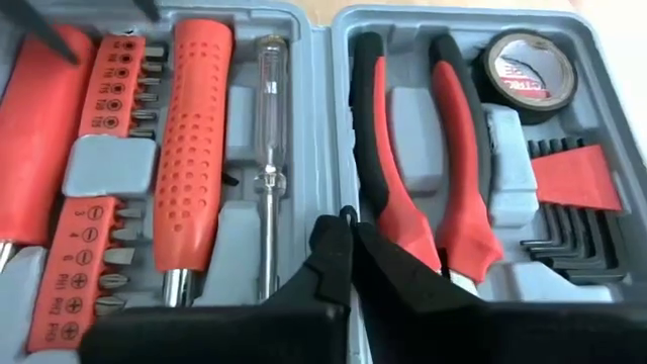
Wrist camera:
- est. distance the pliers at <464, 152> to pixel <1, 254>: 6.4 in
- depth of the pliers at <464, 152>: 4.8 in
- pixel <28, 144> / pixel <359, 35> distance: 5.3 in
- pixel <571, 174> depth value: 5.3 in
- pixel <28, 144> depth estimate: 4.5 in
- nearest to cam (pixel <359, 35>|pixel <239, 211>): pixel <239, 211>
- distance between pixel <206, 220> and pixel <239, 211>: 0.4 in
